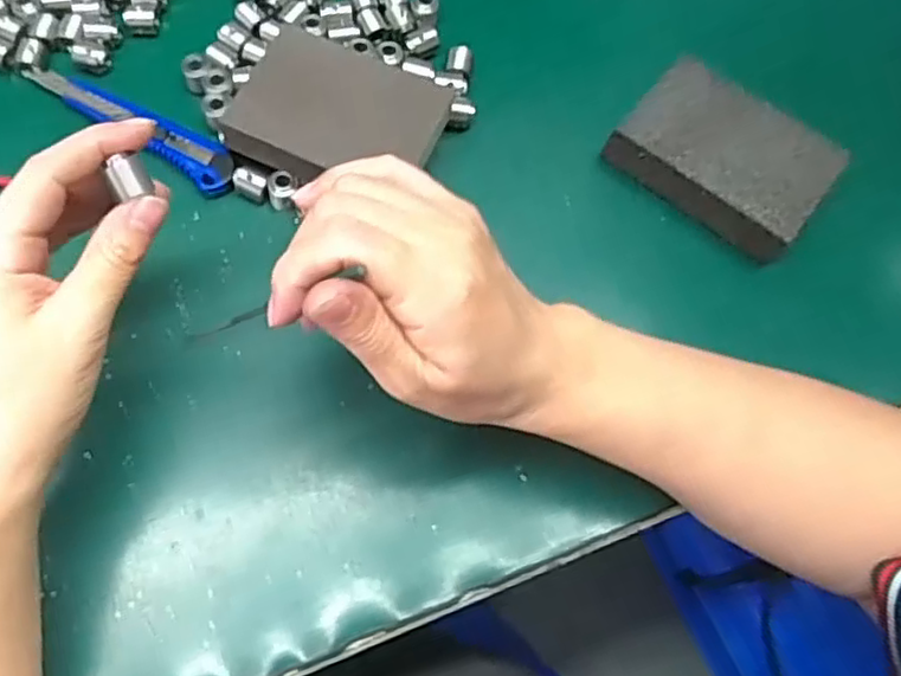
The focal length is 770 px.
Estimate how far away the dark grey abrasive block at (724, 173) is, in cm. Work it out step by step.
Opposite edges: (639, 100), (814, 215)
Actual span: about 10.9 cm
Apparent span = sqrt((814 - 639)^2 + (215 - 100)^2) = 209 px
Distance = focal length * actual span / apparent span = 770 * 10.9 / 209 = 40.2 cm
